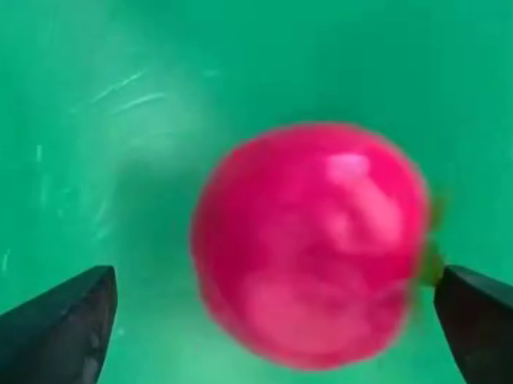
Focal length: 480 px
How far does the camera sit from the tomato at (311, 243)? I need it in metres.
0.115
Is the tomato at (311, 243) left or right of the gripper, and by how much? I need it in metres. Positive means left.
-0.005
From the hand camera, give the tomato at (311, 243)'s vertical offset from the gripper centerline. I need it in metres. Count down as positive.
-0.009
